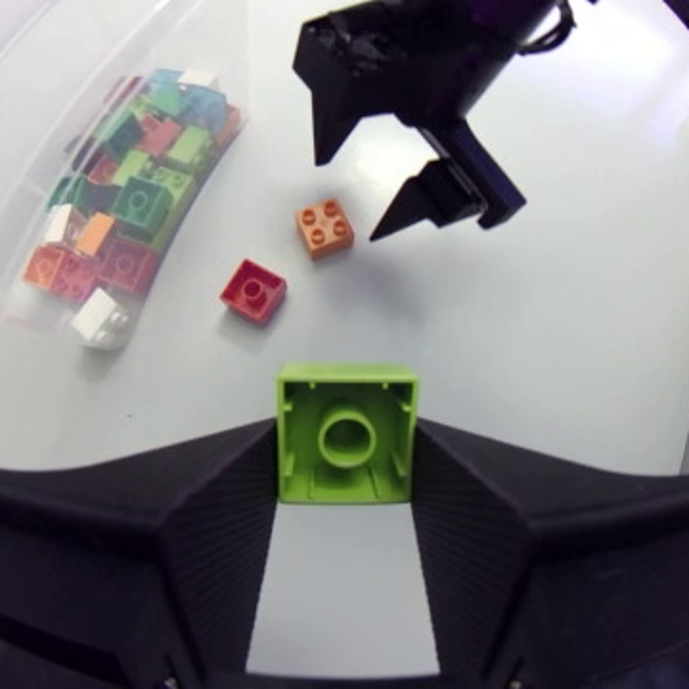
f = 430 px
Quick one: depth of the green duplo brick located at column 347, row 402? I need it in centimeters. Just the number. 9.5
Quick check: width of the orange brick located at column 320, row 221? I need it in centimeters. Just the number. 3.2
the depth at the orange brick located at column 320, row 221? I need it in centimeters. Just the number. 29.2
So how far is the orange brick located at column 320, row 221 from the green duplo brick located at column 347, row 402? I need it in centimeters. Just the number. 21.4
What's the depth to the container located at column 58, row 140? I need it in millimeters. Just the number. 128
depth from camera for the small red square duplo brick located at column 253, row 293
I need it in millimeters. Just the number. 283
